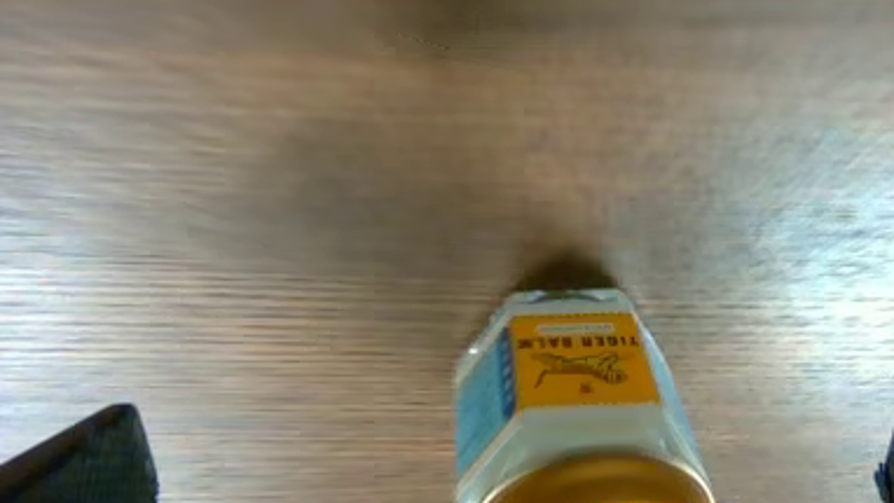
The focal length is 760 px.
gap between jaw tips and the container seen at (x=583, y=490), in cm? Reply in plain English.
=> My estimate: 1.9 centimetres.
